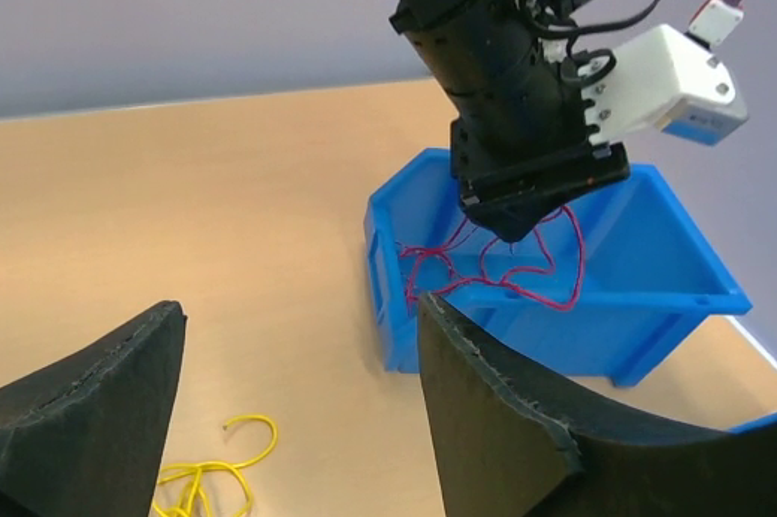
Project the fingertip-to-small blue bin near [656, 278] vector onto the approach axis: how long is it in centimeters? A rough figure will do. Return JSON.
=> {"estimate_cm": 19}
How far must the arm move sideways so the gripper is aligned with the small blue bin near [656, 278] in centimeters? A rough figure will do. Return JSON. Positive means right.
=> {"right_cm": 27}
